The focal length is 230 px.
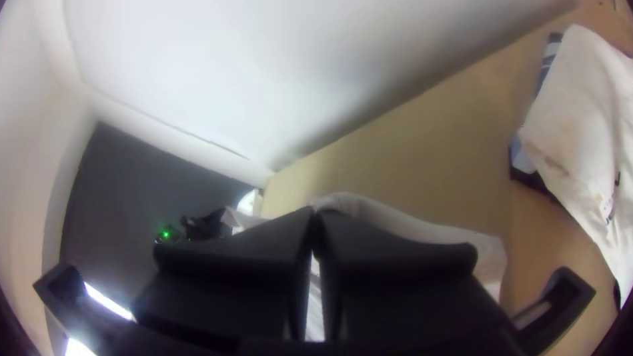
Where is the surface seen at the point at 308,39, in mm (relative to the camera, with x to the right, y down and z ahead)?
(-21, -348, 500)

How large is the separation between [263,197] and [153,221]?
1181 millimetres

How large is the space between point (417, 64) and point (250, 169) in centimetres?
127.4

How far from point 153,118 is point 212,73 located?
0.720m

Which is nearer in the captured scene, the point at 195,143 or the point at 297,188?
the point at 297,188

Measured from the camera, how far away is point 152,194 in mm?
1460

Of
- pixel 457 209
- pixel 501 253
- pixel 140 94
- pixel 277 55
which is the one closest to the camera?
pixel 501 253

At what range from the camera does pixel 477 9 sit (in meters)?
0.306

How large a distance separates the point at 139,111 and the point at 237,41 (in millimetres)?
945

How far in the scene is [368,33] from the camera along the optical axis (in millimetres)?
454

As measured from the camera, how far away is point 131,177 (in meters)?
1.369

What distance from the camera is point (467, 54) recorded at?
0.433m

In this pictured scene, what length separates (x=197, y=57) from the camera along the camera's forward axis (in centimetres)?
59.9

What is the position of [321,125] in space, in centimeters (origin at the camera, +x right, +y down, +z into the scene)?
(1.8, -20.6, 87.7)

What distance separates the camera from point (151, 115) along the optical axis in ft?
3.345

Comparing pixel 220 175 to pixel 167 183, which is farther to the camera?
pixel 220 175

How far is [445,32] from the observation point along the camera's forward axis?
1.301ft

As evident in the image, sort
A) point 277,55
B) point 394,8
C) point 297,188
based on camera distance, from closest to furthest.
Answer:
point 394,8, point 277,55, point 297,188

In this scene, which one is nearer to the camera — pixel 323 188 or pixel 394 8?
pixel 394 8

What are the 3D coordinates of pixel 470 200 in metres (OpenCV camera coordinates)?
(0.209, 0.037, 0.261)

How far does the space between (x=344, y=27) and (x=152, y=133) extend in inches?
57.60

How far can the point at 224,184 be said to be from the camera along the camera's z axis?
181.6 centimetres

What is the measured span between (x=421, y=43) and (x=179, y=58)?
0.760 metres
